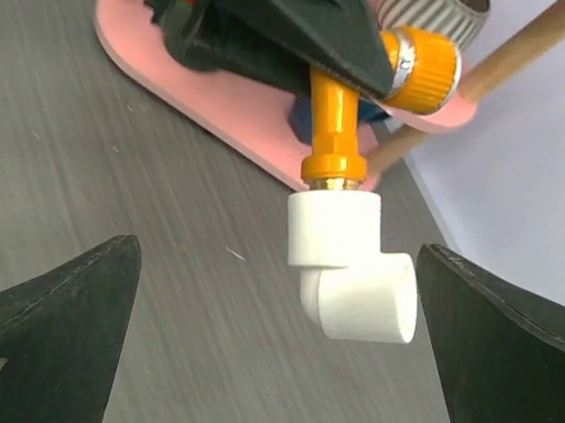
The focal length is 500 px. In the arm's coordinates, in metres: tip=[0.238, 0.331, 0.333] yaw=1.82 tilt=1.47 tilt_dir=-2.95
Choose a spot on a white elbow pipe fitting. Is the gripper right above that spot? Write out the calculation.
White elbow pipe fitting: pixel (353, 271)
Going straight down, the gripper lands at: (68, 413)
Gap right in the image ~ 0.042 m
Gap up in the image ~ 0.010 m
Image right, in the arm's axes = (cos(yaw), sin(yaw)) = (cos(1.82), sin(1.82)) = (-0.247, 0.969)
Image up, in the arm's axes = (-sin(yaw), cos(yaw)) = (-0.969, -0.247)
Move = gap right * image right + gap up * image up = 0.042 * (-0.247, 0.969) + 0.010 * (-0.969, -0.247) = (-0.020, 0.038) m
Target = tip + move = (0.238, 0.331) + (-0.020, 0.038) = (0.218, 0.369) m
Length of the move = sqrt((-0.020)**2 + 0.038**2) = 0.043 m
Lined up (within 0.02 m)? 0.043 >= 0.02, so no
